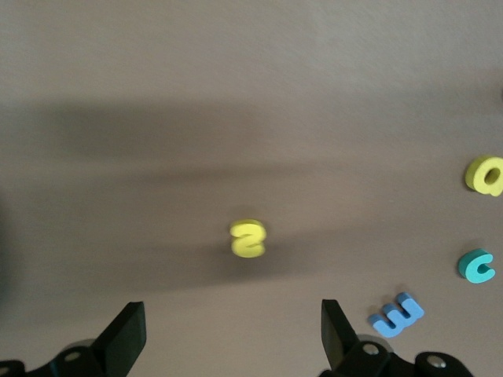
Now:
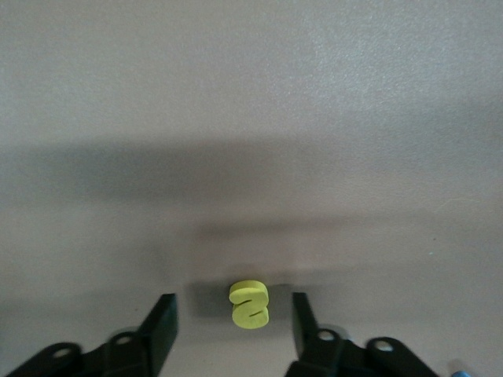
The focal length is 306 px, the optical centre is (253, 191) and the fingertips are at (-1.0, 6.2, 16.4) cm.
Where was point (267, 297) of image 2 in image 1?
[264, 232]
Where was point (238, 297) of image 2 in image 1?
[237, 231]
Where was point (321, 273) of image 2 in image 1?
[307, 215]
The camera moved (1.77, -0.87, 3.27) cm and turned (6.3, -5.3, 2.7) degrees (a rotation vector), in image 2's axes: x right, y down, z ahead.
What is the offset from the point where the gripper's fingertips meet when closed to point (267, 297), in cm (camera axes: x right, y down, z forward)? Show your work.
Same point in image 1: (264, 232)
Lens distortion: small
Without the rotation = (264, 232) rotated by (-6.3, 5.3, -2.7) degrees = (296, 266)
Disparity in y = 266 - 297 = -31 px
Pixels from centre = 266 - 191 = 75 px
Depth = (focal length · move down - pixels from centre · move ahead) / disparity = (306 · (-0.87) - 75 · 3.27) / (-31) = (-266.22 - 245.25) / (-31) = -511.47 / (-31) = 16.5 cm
Right of the camera = (x - centre x) · depth / focal length = (267 - 253) · 16.5 / 306 = 0.8 cm
Down from the camera = (y - centre y) · depth / focal length = (297 - 191) · 16.5 / 306 = 5.7 cm
Offset = (right, down, depth) - fingertips = (0.8, 5.7, 16.5) - (-1.0, 6.2, 16.4) = (1.8, -0.5, 0.1) cm
Between the fingers? yes
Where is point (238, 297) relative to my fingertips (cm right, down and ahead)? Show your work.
Same point in image 1: (237, 231)
Lens distortion: small
Without the rotation = (237, 231) rotated by (-6.3, 5.3, -2.7) degrees = (268, 266)
Disparity in y = 266 - 297 = -31 px
Pixels from centre = 266 - 191 = 75 px
Depth = (focal length · move down - pixels from centre · move ahead) / disparity = (306 · (-0.87) - 75 · 3.27) / (-31) = (-266.22 - 245.25) / (-31) = -511.47 / (-31) = 16.5 cm
Right of the camera = (x - centre x) · depth / focal length = (238 - 253) · 16.5 / 306 = -0.8 cm
Down from the camera = (y - centre y) · depth / focal length = (297 - 191) · 16.5 / 306 = 5.7 cm
Offset = (right, down, depth) - fingertips = (-0.8, 5.7, 16.5) - (-1.0, 6.2, 16.4) = (0.2, -0.5, 0.1) cm
Between the fingers? yes
